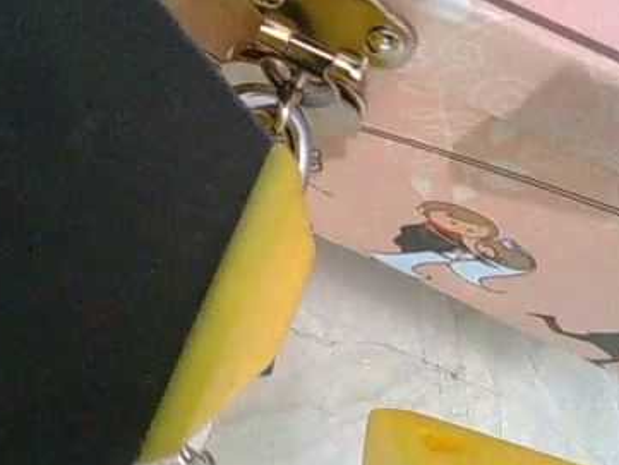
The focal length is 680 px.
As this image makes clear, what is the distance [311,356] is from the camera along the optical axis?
19.7 cm

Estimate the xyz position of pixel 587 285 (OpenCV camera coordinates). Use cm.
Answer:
(5.3, 1.0, 14.0)

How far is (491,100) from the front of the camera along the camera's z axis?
0.311ft

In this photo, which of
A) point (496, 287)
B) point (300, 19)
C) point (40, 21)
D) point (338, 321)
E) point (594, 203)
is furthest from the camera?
point (338, 321)

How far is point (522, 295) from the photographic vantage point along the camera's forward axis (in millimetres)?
154

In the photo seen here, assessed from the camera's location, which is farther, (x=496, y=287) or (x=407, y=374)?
(x=407, y=374)

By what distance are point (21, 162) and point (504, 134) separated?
7.4 centimetres

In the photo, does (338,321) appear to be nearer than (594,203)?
No

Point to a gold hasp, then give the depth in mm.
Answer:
(331,36), 91 mm

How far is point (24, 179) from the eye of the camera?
0.049 meters

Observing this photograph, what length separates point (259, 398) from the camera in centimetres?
19.3

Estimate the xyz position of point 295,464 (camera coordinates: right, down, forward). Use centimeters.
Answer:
(-0.4, 6.5, 19.4)

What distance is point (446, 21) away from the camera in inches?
3.32

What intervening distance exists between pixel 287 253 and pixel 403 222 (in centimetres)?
6.7

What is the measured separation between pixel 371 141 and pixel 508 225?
1.23 inches

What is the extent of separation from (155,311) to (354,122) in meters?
0.058

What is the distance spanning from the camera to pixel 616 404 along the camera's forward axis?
0.693 ft

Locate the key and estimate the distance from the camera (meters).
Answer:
(199, 453), 0.188 meters

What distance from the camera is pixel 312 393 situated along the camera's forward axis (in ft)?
0.644
